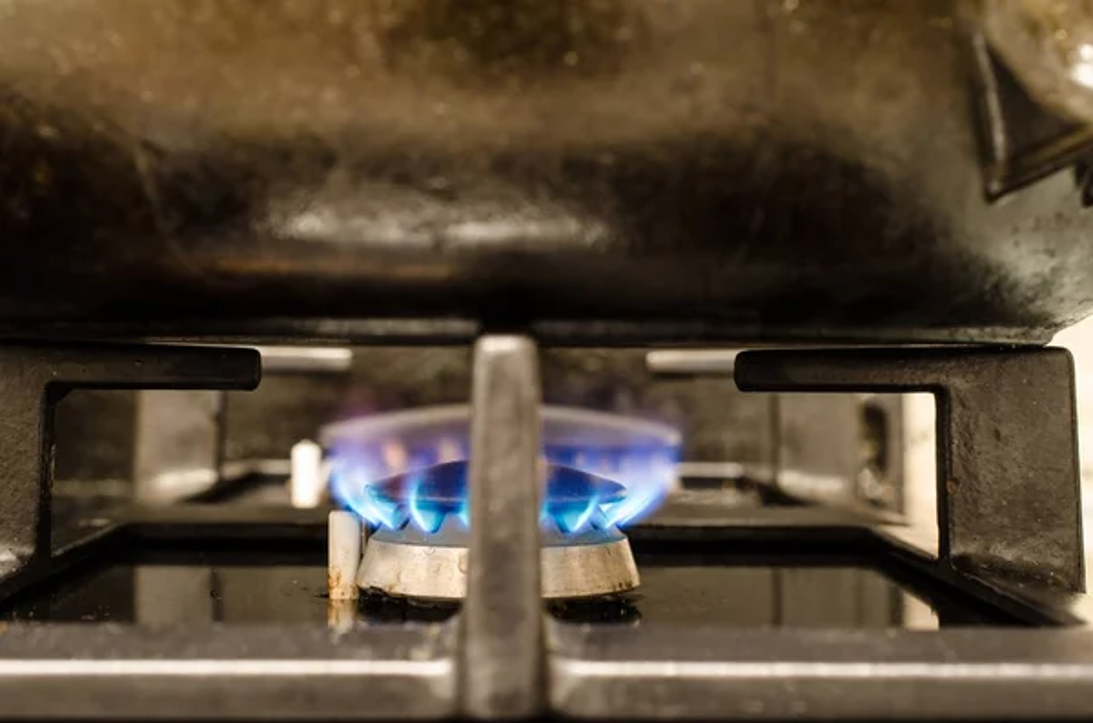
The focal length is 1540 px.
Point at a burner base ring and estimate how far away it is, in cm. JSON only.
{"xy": [452, 569], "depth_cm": 28.3}
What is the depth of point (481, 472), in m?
0.238
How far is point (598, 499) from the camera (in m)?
0.297
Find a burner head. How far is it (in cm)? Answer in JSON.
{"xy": [445, 536], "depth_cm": 29.0}
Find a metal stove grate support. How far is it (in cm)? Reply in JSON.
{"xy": [977, 447], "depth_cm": 30.1}
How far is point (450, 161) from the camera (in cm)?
24.3
